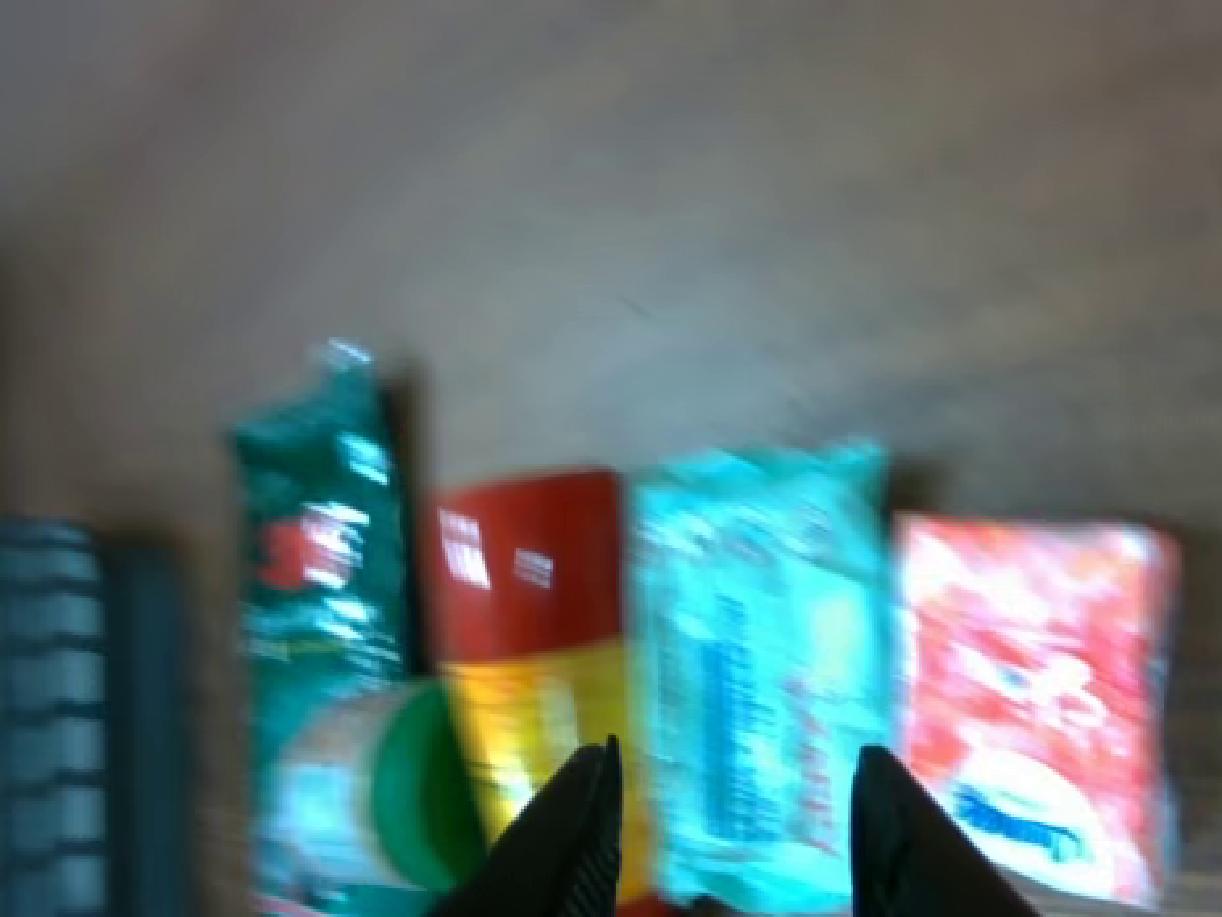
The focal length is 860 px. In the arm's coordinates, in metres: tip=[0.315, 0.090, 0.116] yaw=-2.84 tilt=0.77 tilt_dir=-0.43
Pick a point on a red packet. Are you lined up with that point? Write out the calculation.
Red packet: at (1033, 596)
Going straight down, the gripper lands at: (1019, 665)
Error right in the picture: about 0.004 m
Error up in the picture: about 0.015 m
Picture right, in the arm's axes = (cos(yaw), sin(yaw)) = (cos(-2.84), sin(-2.84)) = (-0.955, -0.297)
Picture up, in the arm's axes = (-sin(yaw), cos(yaw)) = (0.297, -0.955)
Move = error right * picture right + error up * picture up = 0.004 * (-0.955, -0.297) + 0.015 * (0.297, -0.955) = (0.001, -0.016) m
Target = tip + move = (0.315, 0.090) + (0.001, -0.016) = (0.316, 0.074) m
Length of the move = sqrt(0.001^2 + (-0.016)^2) = 0.016 m
Lined up (within 0.02 m)? 0.016 < 0.02, so yes
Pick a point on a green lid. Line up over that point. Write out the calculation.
Green lid: at (430, 831)
Going straight down, the gripper lands at: (1019, 665)
Error right in the picture: about -0.157 m
Error up in the picture: about -0.059 m
Picture right, in the arm's axes = (cos(yaw), sin(yaw)) = (cos(-2.84), sin(-2.84)) = (-0.955, -0.297)
Picture up, in the arm's axes = (-sin(yaw), cos(yaw)) = (0.297, -0.955)
Move = error right * picture right + error up * picture up = -0.157 * (-0.955, -0.297) + (-0.059) * (0.297, -0.955) = (0.132, 0.103) m
Target = tip + move = (0.315, 0.090) + (0.132, 0.103) = (0.447, 0.193) m
Length of the move = sqrt(0.132^2 + 0.103^2) = 0.167 m
Already lined up (within 0.02 m)? 0.167 >= 0.02, so no
